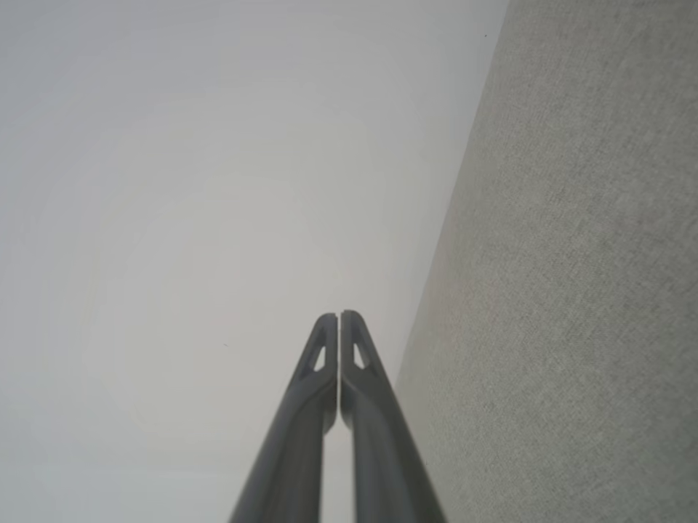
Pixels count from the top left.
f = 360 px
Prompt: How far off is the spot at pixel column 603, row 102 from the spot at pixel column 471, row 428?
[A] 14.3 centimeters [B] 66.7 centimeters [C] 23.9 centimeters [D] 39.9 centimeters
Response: C

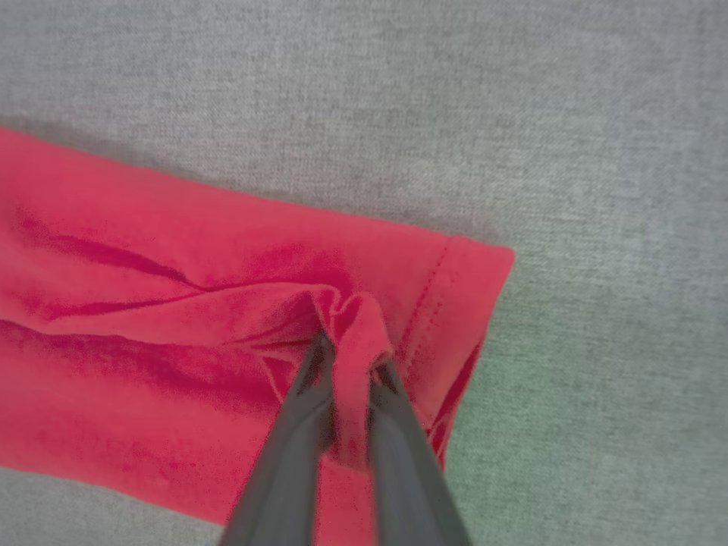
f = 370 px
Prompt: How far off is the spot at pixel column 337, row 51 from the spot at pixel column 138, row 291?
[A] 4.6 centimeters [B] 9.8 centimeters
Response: B

